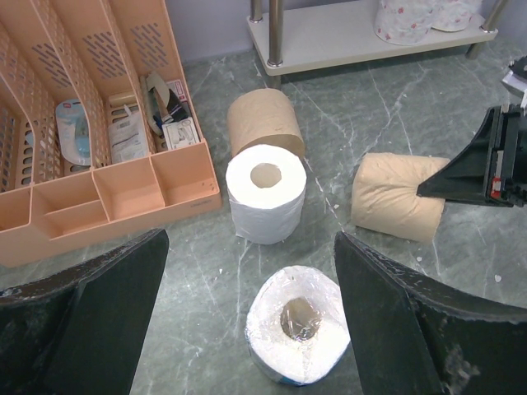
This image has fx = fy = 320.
Which direction, left or right, would the tan-brown roll at (387, 205) need to go to end up on the other side of the white roll at (266, 174) as seen by the camera?
=> Left
If this photo were mirrored left-to-right, would the tan-brown roll at (387, 205) then appear to the right of the white roll at (266, 174)?
=> No
